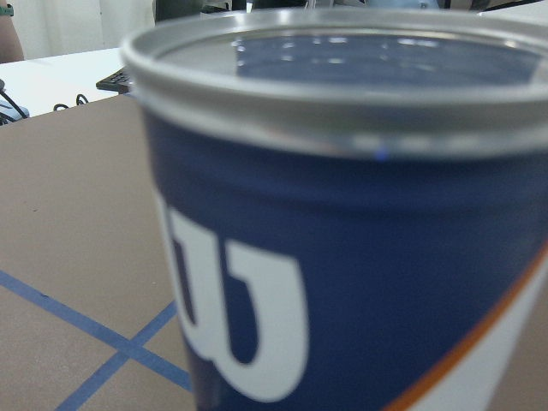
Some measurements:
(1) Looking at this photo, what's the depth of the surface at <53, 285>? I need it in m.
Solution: 0.298 m
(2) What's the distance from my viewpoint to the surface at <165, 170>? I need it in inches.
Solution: 7.9 in
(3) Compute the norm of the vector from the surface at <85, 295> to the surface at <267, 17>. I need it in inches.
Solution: 9.1 in
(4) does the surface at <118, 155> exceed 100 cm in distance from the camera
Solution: No
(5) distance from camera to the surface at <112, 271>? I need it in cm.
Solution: 31.8 cm
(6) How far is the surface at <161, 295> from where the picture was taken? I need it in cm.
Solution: 30.1 cm
